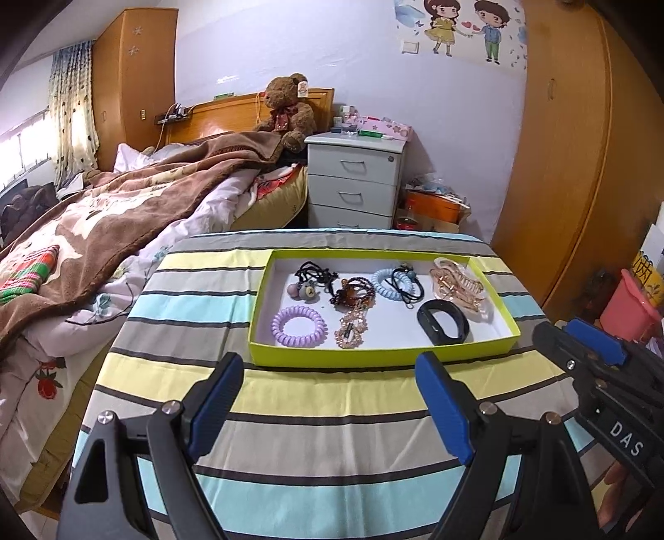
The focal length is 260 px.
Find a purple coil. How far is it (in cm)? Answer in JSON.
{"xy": [286, 314], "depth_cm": 26.6}
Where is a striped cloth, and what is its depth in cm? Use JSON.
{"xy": [319, 454], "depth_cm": 16.3}
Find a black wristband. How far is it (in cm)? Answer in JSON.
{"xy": [427, 321], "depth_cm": 25.1}
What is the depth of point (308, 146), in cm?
95.2
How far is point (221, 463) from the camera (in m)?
0.148
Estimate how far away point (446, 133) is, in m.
1.097
